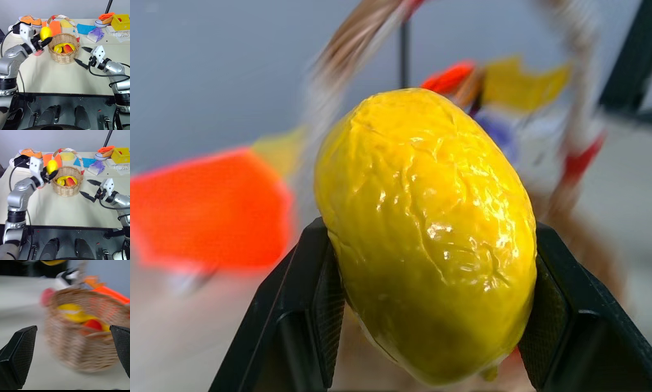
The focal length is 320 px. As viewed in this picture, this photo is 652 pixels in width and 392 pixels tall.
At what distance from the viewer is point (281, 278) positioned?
0.220ft

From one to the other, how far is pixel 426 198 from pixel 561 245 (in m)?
0.036

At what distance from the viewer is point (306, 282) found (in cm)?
6.2

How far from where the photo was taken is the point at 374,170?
0.064m

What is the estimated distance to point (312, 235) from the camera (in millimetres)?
75

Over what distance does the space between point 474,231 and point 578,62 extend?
0.506 feet

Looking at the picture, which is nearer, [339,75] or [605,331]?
[605,331]

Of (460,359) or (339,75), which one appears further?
(339,75)

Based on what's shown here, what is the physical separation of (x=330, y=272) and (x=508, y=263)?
3.7 cm

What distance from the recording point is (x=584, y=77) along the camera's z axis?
0.171 meters

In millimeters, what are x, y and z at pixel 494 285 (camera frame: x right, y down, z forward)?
(20, 17, 61)

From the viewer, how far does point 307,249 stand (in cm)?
7.1

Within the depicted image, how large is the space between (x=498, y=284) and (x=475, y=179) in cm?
2.1

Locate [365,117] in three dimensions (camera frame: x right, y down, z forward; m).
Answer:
(-0.006, -0.017, 0.071)

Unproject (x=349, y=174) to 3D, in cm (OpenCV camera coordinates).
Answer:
(-0.8, -0.4, 6.6)

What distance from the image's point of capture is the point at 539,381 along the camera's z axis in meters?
0.067

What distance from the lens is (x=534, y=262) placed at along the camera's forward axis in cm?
6.8

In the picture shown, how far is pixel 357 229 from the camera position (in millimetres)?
64

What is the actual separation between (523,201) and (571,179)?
172 millimetres

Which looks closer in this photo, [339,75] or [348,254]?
[348,254]

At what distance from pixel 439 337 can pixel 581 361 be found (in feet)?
0.092
